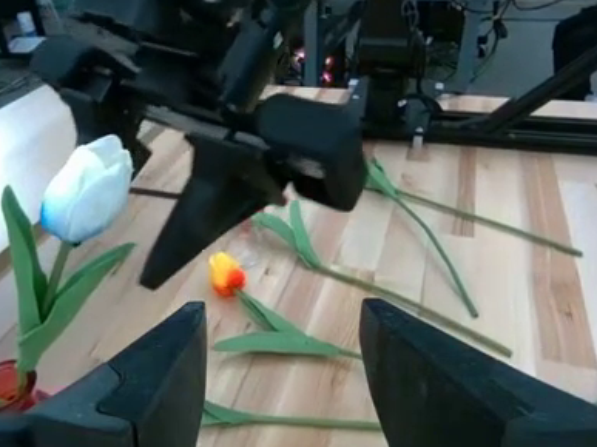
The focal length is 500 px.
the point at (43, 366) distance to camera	397 millimeters.
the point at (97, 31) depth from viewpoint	213 millimeters.
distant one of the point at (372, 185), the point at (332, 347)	The point at (372, 185).
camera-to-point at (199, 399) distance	92 millimeters.
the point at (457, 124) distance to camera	712 millimeters.
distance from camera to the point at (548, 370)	396 millimeters.
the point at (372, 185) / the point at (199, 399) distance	546 millimeters.
